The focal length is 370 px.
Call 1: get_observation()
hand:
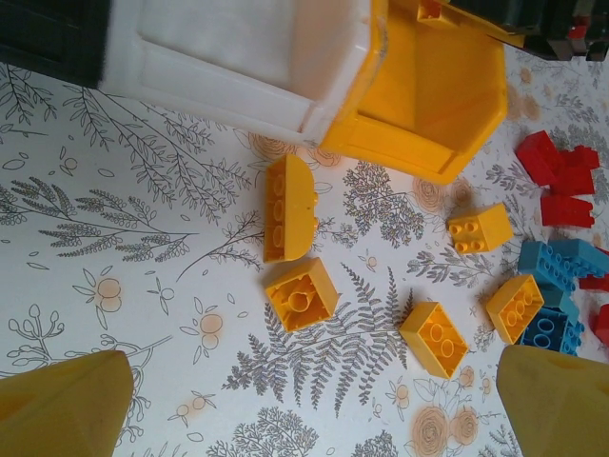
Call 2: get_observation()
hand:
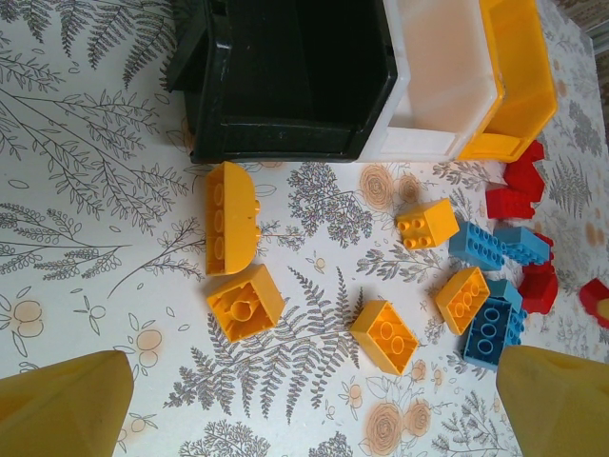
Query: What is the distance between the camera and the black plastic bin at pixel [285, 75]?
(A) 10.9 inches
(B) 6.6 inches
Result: (A) 10.9 inches
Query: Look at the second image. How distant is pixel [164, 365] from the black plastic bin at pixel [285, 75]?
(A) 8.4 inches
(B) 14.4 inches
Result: (A) 8.4 inches
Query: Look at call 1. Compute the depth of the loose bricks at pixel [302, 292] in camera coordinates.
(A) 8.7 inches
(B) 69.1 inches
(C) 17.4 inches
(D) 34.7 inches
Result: (A) 8.7 inches
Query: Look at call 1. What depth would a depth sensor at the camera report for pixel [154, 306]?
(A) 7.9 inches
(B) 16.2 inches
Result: (A) 7.9 inches
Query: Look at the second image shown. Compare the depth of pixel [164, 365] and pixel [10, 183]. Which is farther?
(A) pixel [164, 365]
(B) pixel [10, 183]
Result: (A) pixel [164, 365]
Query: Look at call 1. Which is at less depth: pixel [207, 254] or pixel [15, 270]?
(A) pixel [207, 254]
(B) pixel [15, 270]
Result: (B) pixel [15, 270]
